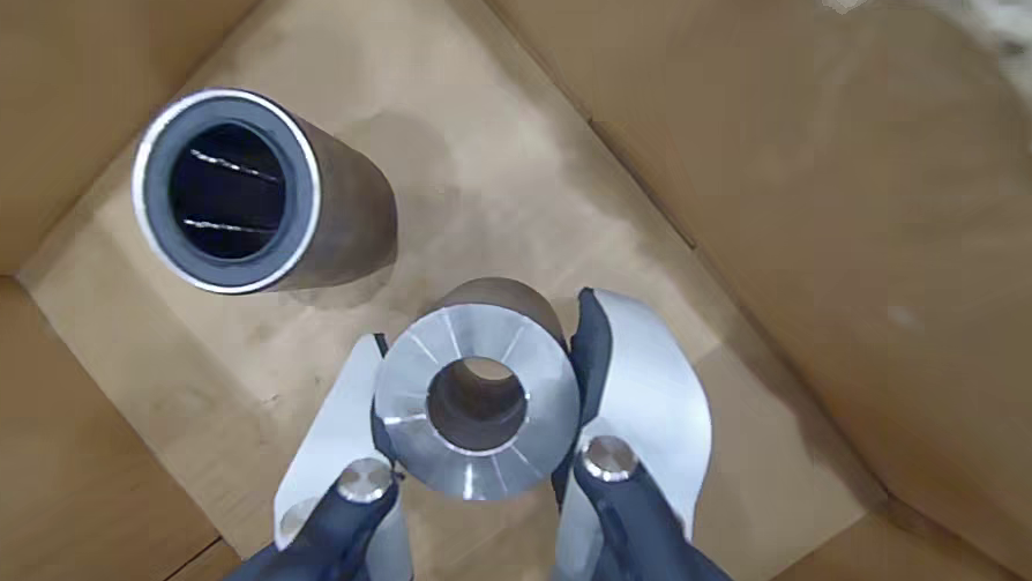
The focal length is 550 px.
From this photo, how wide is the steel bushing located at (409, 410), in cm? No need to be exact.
4 cm

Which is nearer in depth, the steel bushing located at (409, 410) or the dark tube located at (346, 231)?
the steel bushing

